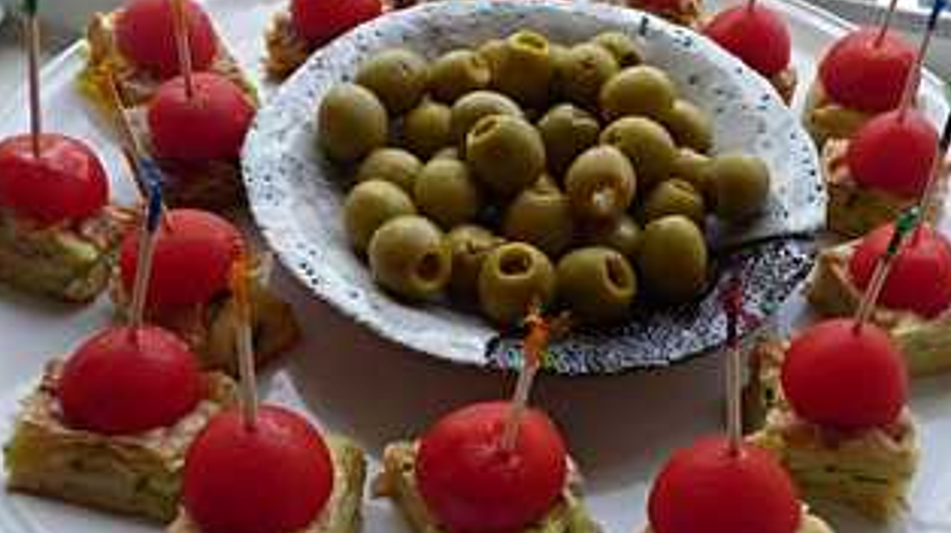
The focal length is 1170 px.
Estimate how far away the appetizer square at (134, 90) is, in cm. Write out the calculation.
Edges: (77, 85), (256, 86)
Physical size ≈ 5.3 cm
Size in pixels = √((256 − 77)² + (86 − 85)²) = 179 px
Depth = focal length × physical size / size in pixels = 1170 × 5.3 / 179 = 34.6 cm
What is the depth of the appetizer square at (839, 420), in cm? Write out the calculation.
Edges: (860, 317), (860, 518)
Physical size ≈ 4.5 cm
Size in pixels = 518 − 317 = 201 px
Depth = focal length × physical size / size in pixels = 1170 × 4.5 / 201 = 26.2 cm
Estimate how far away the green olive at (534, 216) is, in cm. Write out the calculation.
Edges: (549, 176), (550, 256)
Physical size ≈ 2.0 cm
Size in pixels = √((550 − 549)² + (256 − 176)²) = 80 px
Depth = focal length × physical size / size in pixels = 1170 × 2.0 / 80 = 29.2 cm
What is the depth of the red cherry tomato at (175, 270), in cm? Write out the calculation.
Edges: (120, 251), (243, 251)
Physical size ≈ 2.9 cm
Size in pixels = 243 − 120 = 123 px
Depth = focal length × physical size / size in pixels = 1170 × 2.9 / 123 = 27.6 cm
